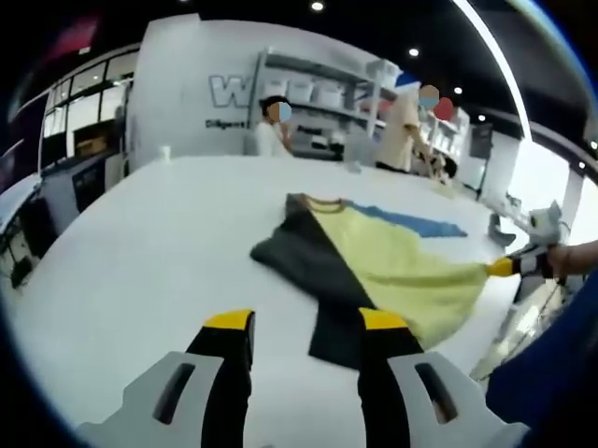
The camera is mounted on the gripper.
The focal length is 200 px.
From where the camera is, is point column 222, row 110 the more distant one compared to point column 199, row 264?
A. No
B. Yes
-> B.
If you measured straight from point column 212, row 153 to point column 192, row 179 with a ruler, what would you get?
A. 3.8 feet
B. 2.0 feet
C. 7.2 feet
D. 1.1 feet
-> C.
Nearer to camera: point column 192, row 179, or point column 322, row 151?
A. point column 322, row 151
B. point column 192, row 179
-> B.
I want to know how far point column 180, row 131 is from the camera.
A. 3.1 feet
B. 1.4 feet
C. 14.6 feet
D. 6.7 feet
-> D.
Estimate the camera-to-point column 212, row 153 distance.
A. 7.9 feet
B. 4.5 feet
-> A.
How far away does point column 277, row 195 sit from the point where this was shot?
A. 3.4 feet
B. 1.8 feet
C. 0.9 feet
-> B.
